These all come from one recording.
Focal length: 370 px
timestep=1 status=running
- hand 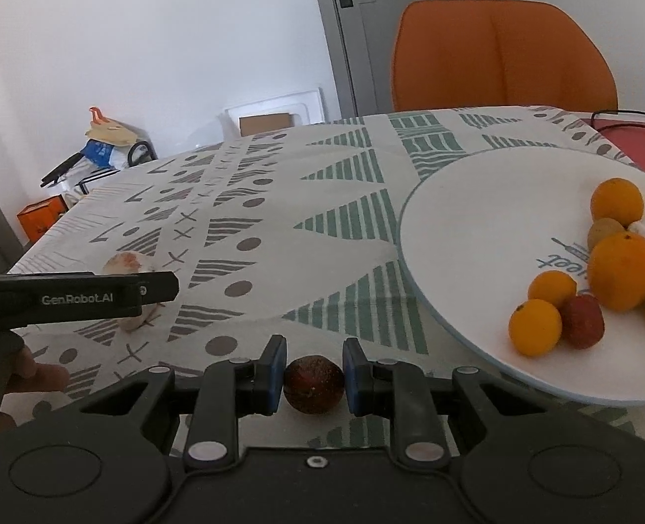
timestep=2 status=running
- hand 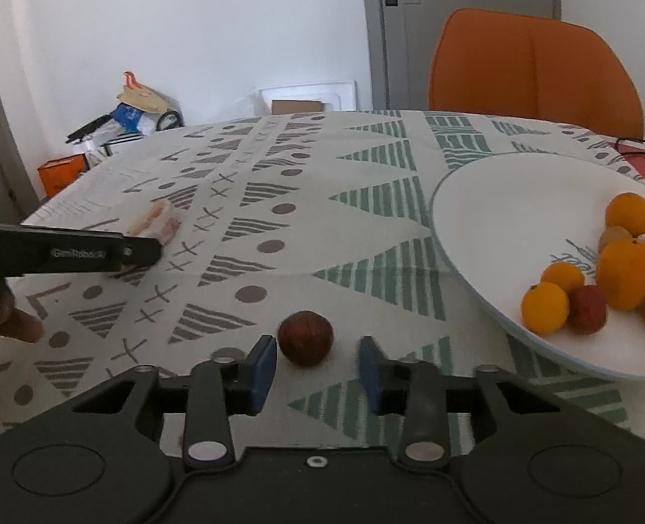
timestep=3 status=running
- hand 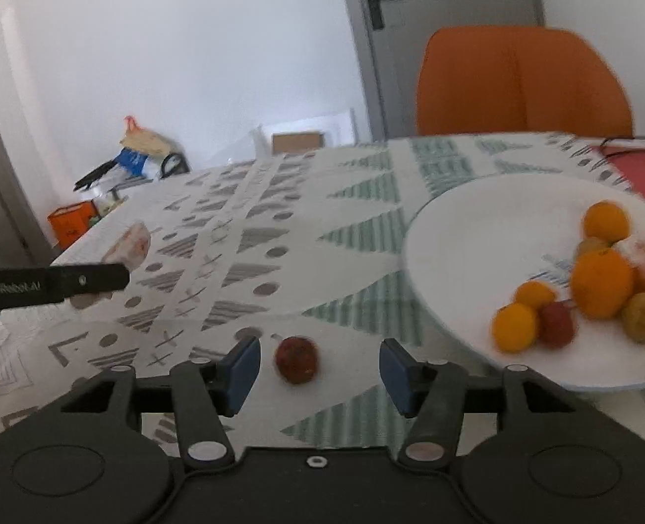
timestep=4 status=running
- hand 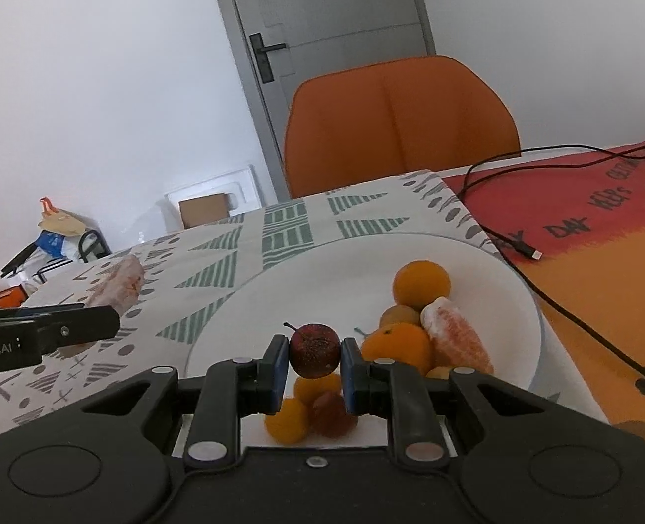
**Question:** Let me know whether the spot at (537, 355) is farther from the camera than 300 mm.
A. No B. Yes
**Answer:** A.

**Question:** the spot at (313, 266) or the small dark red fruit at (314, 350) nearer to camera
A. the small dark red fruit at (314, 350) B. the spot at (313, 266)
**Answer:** A.

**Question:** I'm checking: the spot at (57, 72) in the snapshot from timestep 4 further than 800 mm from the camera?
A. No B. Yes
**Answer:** B.

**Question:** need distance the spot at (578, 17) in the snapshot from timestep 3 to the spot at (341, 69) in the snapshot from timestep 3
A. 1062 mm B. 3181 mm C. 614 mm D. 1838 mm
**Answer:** A.

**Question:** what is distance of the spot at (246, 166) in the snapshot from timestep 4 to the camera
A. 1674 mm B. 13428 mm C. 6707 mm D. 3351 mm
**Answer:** A.

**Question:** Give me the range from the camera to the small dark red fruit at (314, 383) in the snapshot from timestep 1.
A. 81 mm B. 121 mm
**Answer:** B.

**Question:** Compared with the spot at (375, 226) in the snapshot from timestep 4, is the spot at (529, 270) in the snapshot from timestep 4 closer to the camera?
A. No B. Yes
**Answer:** B.

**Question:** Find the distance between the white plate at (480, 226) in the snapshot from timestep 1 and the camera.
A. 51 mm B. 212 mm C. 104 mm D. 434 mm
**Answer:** B.

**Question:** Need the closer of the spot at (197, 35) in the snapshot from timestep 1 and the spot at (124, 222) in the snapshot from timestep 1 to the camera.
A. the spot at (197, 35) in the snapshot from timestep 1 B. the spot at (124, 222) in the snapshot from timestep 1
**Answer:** B.

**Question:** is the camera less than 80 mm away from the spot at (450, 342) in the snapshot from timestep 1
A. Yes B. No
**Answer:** B.

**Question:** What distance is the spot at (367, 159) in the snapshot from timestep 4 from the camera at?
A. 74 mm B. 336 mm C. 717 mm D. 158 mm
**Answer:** C.

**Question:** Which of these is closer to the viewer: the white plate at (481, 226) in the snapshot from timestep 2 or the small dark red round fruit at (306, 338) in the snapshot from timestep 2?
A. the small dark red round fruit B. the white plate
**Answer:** A.

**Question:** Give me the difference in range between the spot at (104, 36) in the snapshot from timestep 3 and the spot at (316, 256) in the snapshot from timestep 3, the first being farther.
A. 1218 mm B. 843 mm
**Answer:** A.

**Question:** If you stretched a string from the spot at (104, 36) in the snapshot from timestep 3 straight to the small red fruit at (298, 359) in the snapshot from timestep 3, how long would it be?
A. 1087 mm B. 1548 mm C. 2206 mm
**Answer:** C.

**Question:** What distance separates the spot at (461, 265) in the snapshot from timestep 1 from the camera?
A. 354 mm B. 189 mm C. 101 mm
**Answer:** B.

